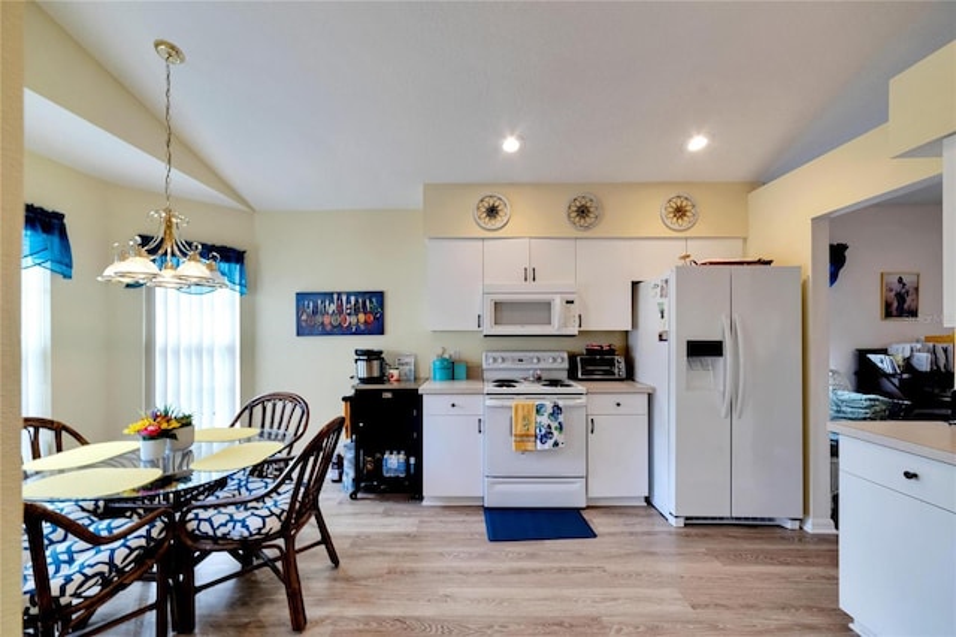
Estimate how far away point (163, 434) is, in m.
2.04
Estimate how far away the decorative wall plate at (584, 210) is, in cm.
350.0
